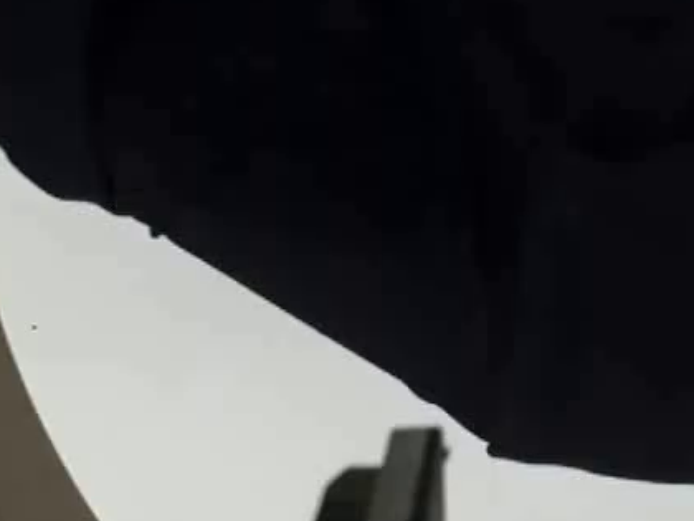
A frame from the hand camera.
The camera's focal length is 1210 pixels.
Operator: Depth to the surface at 324,417, please. Give it in millimetres.
Robot: 697
Operator: Say whether the surface at 412,475 is located less than 70 millimeters from the camera that shot this. Yes or no?
Robot: No.
Operator: how far away is the surface at 76,141 from the camera in this shot
Give it in millimetres.
Robot: 339
Operator: If I'm looking through this camera, how far away is the surface at 660,282? Give it in millimetres.
Robot: 311
Operator: Camera-to-surface at 458,262 range? Give it in millimetres.
Robot: 323
Operator: For this image, determine the depth of the surface at 349,329. Give it in millimetres.
Robot: 338
